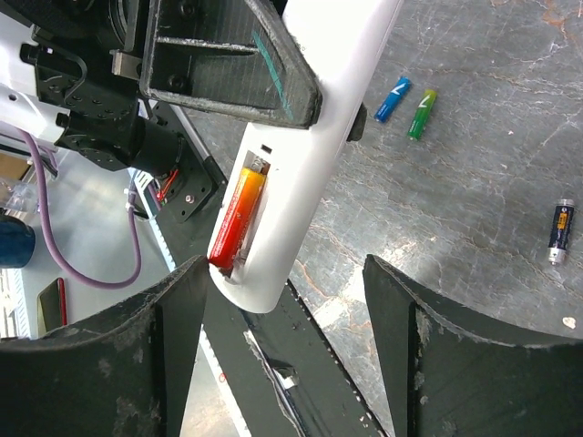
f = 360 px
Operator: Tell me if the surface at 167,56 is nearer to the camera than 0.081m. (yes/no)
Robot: no
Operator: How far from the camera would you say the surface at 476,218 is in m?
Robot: 0.264
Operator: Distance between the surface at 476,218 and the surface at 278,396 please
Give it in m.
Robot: 0.228
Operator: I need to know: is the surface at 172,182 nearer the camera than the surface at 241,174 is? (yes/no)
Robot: no
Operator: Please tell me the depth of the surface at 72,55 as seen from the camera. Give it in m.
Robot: 0.235
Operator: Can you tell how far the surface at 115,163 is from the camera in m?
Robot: 0.395
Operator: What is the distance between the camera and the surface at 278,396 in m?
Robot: 0.321
